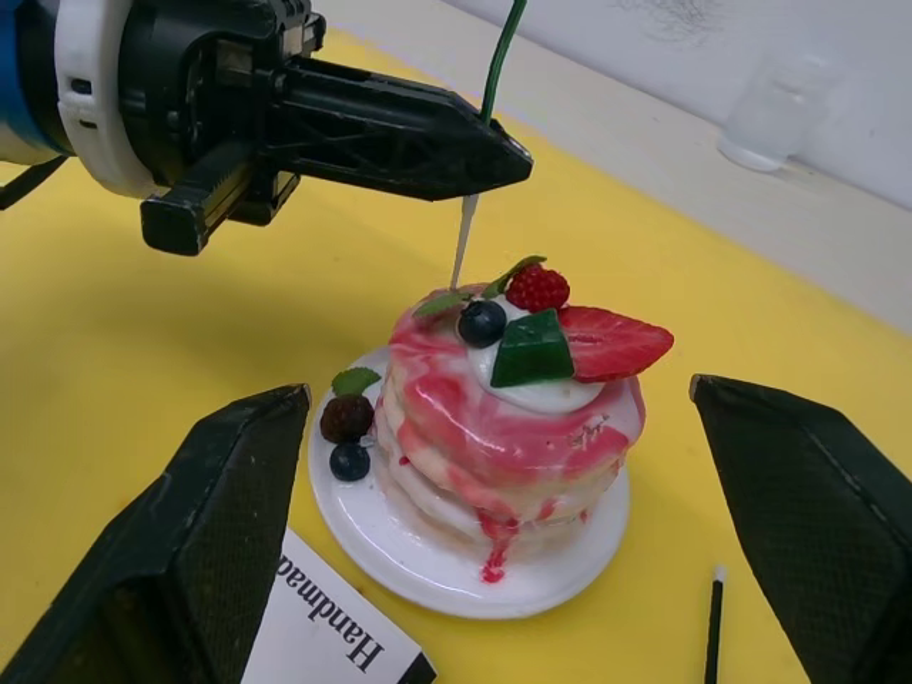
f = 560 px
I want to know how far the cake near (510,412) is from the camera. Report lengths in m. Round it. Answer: 0.16
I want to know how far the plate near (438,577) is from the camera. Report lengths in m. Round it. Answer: 0.18
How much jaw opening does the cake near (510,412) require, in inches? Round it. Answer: 3
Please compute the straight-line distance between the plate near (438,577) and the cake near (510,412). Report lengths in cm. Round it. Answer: 6
